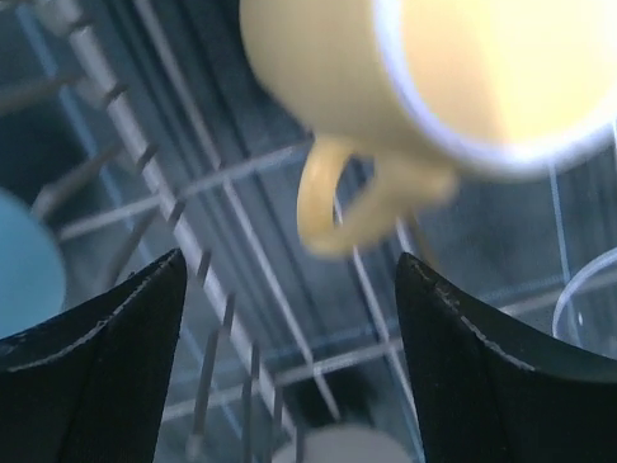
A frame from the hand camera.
[request] Does the spot at [98, 324] lie farther from the camera than the spot at [65, 51]? Return a boolean.
[reply] False
[request] which is nearer, the spot at [229, 128] or the spot at [446, 301]
[reply] The spot at [446, 301] is nearer the lens.
[request] In this picture, how far from the camera is the spot at [490, 344]?
[reply] Looks like 8.5 centimeters.
[request] For this image, is the camera closer to the spot at [565, 339] or not, when compared with the spot at [6, 57]? Return a boolean.
[reply] False
[request] Report the point-to-point distance between the spot at [229, 128] and the spot at [490, 344].
[reply] Best guess: 16.9 centimeters.
